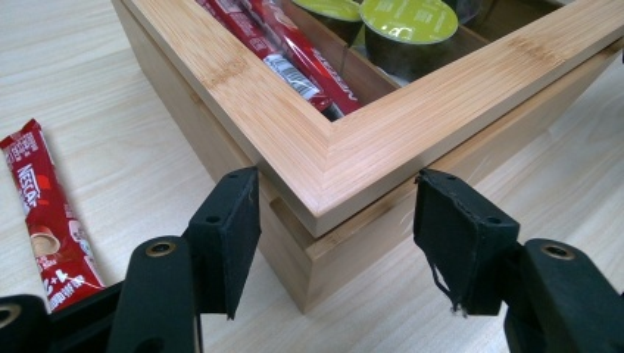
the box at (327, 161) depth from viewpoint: 8.8 cm
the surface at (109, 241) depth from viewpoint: 17.4 cm
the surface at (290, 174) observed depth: 8.6 cm
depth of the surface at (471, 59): 11.6 cm
